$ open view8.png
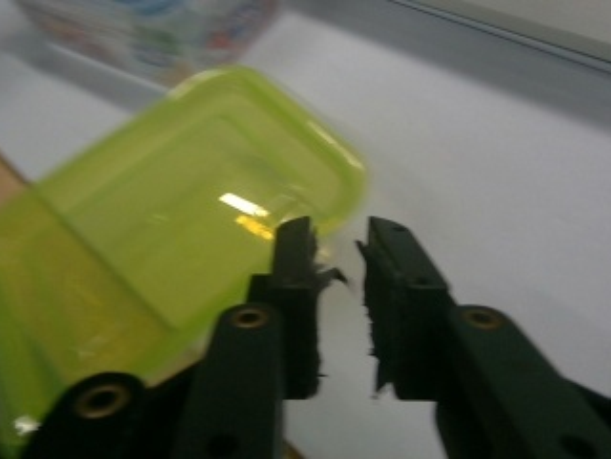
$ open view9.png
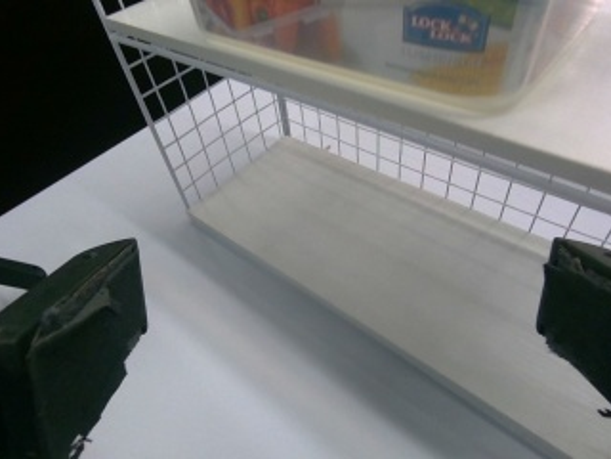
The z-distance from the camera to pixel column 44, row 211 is 47.6 cm.
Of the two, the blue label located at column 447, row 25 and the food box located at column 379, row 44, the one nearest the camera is the blue label.
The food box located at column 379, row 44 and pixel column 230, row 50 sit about 9.4 cm from each other.
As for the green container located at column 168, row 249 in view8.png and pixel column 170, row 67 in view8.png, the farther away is pixel column 170, row 67 in view8.png.
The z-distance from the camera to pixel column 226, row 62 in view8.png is 27.4 cm.
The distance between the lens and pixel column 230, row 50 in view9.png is 22.0 cm.
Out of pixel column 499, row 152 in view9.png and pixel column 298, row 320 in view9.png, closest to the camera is pixel column 499, row 152 in view9.png.
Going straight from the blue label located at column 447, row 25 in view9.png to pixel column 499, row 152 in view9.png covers 4.7 cm.
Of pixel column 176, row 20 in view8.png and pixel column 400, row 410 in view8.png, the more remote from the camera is pixel column 176, row 20 in view8.png.
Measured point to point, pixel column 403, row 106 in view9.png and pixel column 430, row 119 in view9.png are 1.3 cm apart.
